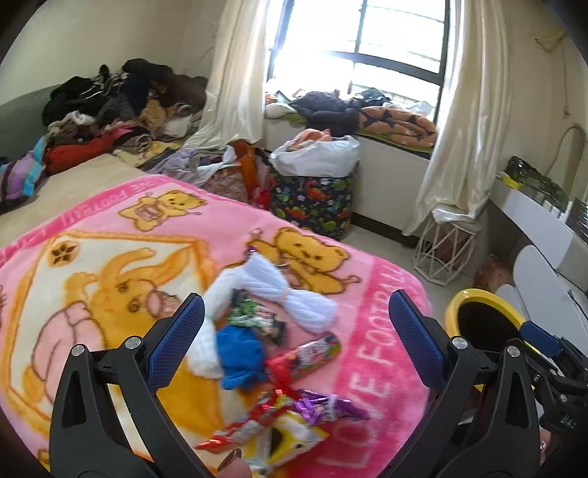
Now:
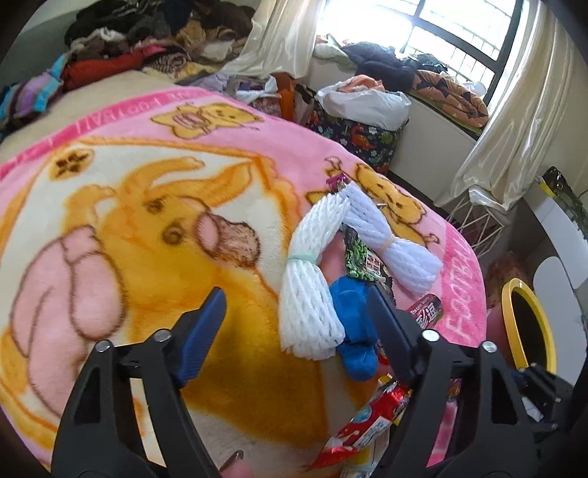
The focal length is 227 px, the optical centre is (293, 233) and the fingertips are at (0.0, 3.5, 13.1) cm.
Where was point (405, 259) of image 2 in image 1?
[297, 306]
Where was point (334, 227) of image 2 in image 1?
[224, 292]
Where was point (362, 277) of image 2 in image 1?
[241, 325]
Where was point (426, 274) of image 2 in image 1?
[318, 315]
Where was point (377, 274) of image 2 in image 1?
[265, 321]
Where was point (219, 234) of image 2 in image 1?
[161, 304]
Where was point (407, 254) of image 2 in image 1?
[299, 302]
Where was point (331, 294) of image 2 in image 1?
[217, 337]
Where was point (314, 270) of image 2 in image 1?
[207, 323]
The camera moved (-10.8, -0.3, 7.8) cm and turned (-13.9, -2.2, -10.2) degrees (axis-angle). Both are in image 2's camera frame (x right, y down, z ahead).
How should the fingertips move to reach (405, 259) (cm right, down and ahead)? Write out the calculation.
Match in image 1: (297, 306)
Lens distortion: too large to triangulate
Estimated depth ≈ 21.0 cm
Right of the camera ≈ 11.4 cm
Down from the camera ≈ 2.6 cm
From the fingertips = (right, down, depth) - fingertips = (11.4, 2.6, 21.0) - (0.0, 3.5, 13.1) = (11.4, -0.9, 7.9) cm
Would closing now pinch that exact spot? no
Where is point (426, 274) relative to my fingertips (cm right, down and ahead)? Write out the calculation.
Match in image 1: (318, 315)
Lens distortion: too large to triangulate
Estimated depth ≈ 20.1 cm
Right of the camera ≈ 13.6 cm
Down from the camera ≈ 4.1 cm
From the fingertips = (right, down, depth) - fingertips = (13.6, 4.1, 20.1) - (0.0, 3.5, 13.1) = (13.6, 0.6, 7.0) cm
Would closing now pinch that exact spot? no
